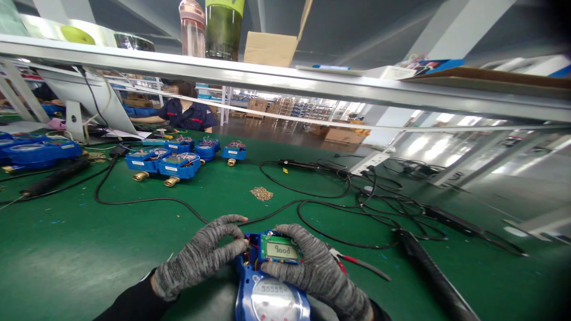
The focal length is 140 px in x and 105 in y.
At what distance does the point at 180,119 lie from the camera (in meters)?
1.186

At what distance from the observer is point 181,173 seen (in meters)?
0.411

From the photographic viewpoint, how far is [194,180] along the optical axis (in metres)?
0.496

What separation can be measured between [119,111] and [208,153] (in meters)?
0.517

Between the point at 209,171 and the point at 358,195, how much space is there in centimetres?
65.8

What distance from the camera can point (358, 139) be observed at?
283.35 inches

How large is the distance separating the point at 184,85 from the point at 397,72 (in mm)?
1384

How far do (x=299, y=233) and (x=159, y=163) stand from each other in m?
0.480

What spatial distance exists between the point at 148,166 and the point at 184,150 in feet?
0.612

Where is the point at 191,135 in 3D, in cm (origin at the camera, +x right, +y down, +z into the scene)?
(-96.0, -34.9, 128.3)

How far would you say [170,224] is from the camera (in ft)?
0.996

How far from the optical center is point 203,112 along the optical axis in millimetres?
1202

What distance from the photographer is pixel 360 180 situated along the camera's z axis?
2.784 ft

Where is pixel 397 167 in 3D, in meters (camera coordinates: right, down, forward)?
(0.786, 0.072, 1.289)

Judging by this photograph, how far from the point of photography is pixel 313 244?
0.762ft

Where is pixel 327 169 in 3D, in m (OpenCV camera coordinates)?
(0.211, 0.065, 0.848)

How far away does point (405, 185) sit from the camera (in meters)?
0.983

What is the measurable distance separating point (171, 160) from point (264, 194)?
35.5 centimetres
